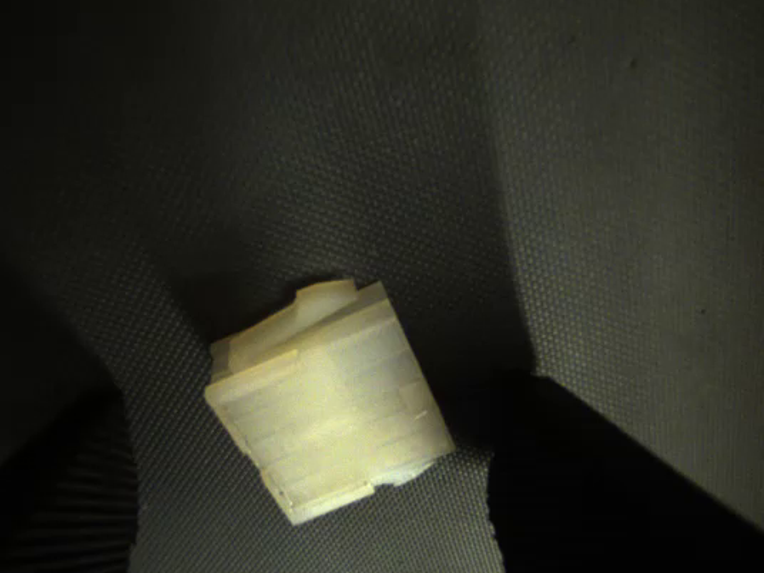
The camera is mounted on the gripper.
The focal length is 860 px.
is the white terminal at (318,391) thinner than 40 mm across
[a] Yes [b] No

a

